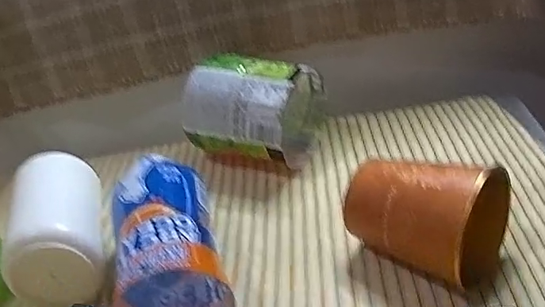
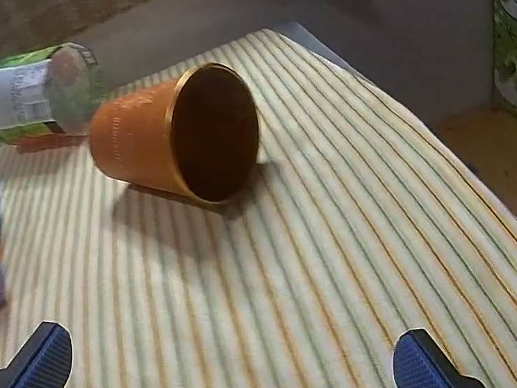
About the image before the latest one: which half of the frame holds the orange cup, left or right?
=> right
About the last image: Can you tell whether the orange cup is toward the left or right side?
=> left
